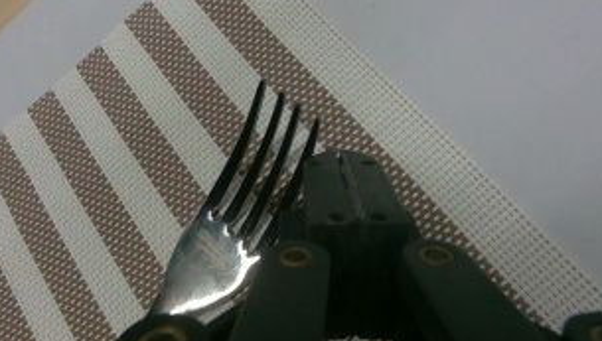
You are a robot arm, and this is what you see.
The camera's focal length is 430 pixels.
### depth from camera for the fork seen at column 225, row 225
In this image, the depth of the fork seen at column 225, row 225 is roughly 119 mm.

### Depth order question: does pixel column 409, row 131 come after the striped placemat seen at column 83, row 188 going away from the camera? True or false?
False

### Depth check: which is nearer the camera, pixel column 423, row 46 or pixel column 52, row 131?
Looking at pixel column 423, row 46 and pixel column 52, row 131, the camera sits closer to pixel column 423, row 46.

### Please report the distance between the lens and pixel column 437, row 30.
The camera sees pixel column 437, row 30 at a depth of 117 mm.

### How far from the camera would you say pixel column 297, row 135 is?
In this image, the depth of pixel column 297, row 135 is roughly 121 mm.

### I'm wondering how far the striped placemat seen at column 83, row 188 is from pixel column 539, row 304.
The 3D distance between pixel column 539, row 304 and the striped placemat seen at column 83, row 188 comes to 130 mm.

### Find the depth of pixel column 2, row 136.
The z-distance from the camera to pixel column 2, row 136 is 147 mm.

